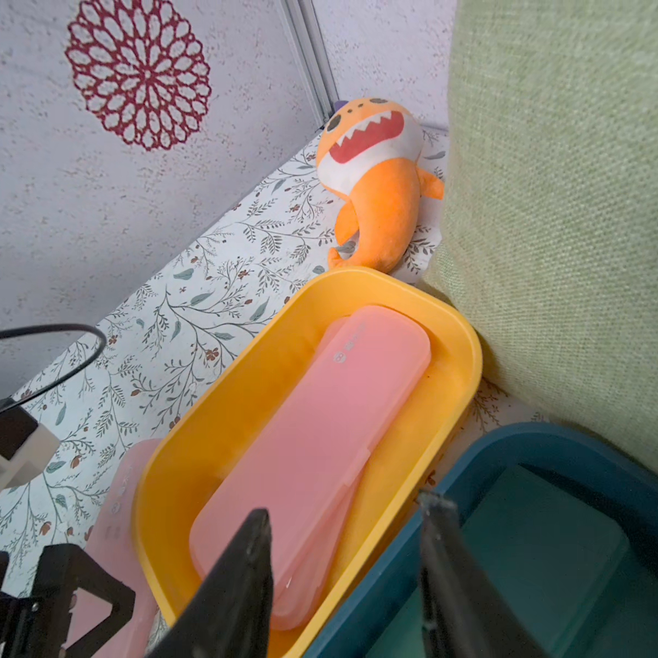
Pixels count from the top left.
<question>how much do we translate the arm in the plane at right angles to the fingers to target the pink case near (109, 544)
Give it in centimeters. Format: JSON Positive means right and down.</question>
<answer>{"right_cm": -19.4, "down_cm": 19.8}</answer>
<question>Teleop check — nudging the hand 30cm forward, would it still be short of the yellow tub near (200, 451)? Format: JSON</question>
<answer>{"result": false}</answer>
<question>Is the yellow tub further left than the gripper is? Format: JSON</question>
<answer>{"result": true}</answer>
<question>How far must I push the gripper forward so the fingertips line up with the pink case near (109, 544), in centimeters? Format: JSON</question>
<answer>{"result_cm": 12.9}</answer>
